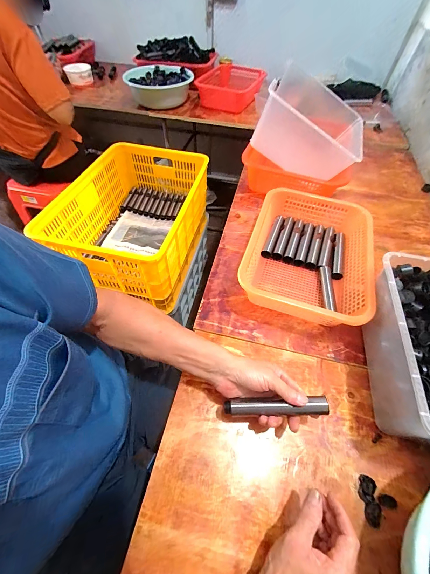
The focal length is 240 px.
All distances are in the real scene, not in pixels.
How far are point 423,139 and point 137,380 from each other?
1167mm

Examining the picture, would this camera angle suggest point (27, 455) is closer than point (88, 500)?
Yes

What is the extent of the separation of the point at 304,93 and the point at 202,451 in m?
1.316

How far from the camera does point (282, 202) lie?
0.622m

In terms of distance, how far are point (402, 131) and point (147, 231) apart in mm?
1108

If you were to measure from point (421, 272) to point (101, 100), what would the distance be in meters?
1.402

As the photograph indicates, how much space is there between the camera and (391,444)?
0.385 metres

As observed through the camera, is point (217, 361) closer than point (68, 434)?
No

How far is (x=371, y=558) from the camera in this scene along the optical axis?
12.36 inches

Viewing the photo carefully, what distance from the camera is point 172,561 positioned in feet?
1.006

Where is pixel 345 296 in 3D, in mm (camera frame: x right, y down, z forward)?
(280, 20, 515)

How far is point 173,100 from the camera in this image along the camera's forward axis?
3.468 feet

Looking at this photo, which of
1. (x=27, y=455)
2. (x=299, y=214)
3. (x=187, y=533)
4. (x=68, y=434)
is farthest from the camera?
(x=299, y=214)

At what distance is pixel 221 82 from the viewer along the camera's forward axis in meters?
1.136

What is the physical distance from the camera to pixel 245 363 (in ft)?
1.180

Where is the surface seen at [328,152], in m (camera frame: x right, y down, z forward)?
(0.336, -0.394, 0.705)

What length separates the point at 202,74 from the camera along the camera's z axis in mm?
1071

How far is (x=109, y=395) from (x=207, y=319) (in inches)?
8.79

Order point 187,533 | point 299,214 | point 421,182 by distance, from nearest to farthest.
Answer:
point 187,533 < point 299,214 < point 421,182

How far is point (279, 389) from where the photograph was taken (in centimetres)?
34.4

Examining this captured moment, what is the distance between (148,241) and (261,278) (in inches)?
23.22

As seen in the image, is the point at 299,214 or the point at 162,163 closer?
the point at 299,214

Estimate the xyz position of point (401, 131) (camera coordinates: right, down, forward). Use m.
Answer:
(0.749, -0.624, 0.959)
